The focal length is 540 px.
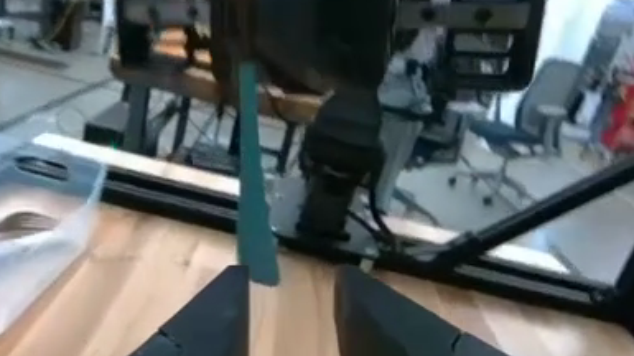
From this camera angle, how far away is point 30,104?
347.2 centimetres

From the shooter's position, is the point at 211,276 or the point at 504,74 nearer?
the point at 504,74

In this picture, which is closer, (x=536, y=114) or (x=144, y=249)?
(x=144, y=249)

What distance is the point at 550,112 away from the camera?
3982mm

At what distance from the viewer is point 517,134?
3.991 m

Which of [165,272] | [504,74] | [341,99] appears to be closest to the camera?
[504,74]

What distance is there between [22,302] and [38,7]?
5.309 metres

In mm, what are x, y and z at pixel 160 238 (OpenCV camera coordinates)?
(-165, 63, 543)

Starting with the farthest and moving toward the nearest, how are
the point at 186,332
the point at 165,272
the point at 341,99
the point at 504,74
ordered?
1. the point at 341,99
2. the point at 165,272
3. the point at 504,74
4. the point at 186,332

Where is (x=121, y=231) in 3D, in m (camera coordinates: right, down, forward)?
(-0.204, 0.056, 0.534)

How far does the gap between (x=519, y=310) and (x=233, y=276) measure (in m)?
0.585

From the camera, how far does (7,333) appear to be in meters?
0.347

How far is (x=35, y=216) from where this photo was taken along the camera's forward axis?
48.8cm

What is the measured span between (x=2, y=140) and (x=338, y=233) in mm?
373

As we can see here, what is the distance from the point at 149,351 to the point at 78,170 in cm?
52.4

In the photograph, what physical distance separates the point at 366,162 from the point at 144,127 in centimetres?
127.8

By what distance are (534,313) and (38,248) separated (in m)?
0.516

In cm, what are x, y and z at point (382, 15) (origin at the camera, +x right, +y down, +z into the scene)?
(2.4, -6.1, 20.7)

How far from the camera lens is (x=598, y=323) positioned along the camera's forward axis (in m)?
0.639

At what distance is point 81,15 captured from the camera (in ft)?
15.916

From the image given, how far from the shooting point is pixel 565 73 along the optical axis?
396.8cm

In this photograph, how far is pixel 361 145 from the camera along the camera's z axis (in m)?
0.565

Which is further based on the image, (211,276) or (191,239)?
(191,239)
